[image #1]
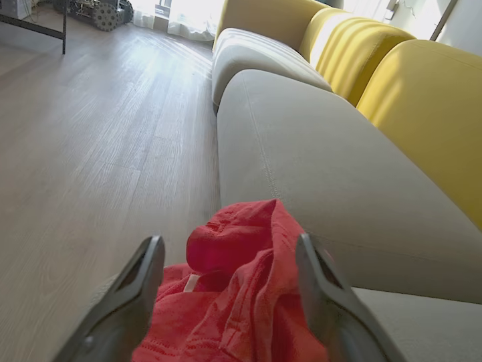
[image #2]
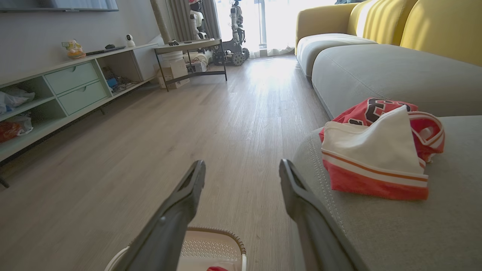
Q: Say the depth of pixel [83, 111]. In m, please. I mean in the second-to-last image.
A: Somewhere near 1.44 m.
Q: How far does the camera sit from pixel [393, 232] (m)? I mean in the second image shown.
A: Roughly 0.22 m from the viewpoint.
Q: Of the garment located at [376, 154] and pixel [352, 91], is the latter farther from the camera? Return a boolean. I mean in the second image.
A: True
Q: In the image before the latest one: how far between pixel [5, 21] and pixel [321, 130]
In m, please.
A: I'd say 2.02 m.
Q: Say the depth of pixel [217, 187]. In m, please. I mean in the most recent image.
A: The depth is 0.80 m.
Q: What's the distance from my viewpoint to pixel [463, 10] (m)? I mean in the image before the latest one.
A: About 1.52 m.
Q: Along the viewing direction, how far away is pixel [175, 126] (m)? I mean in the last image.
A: Pixel [175, 126] sits about 1.39 m away.
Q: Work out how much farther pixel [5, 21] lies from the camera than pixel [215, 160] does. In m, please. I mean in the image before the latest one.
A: Just about 0.48 m.
